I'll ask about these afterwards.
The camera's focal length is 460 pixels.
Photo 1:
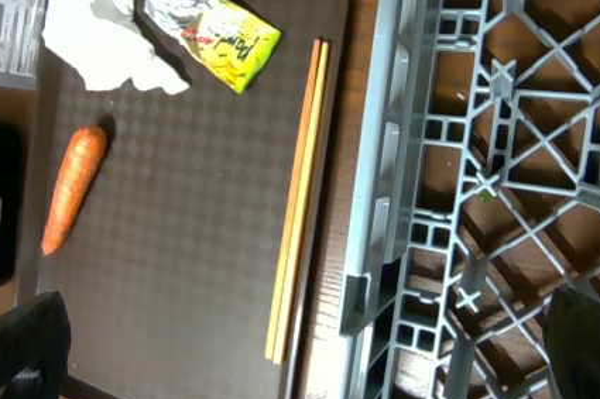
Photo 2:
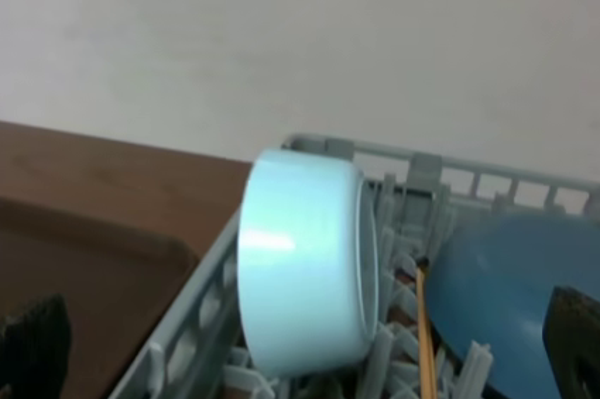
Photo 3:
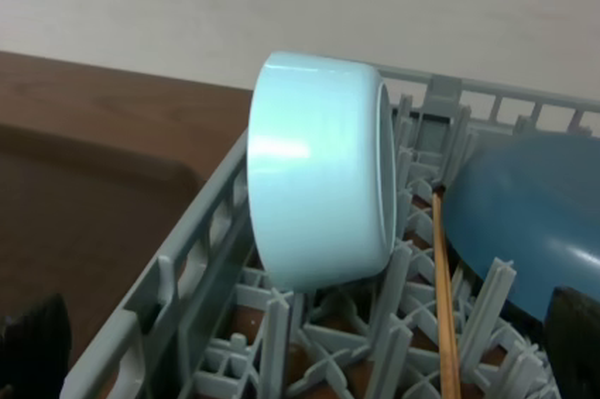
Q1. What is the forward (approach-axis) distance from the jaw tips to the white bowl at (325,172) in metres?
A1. 0.086

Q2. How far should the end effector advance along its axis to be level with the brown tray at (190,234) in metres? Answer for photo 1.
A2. 0.245

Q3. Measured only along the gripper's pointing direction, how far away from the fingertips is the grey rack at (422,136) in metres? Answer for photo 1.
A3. 0.200

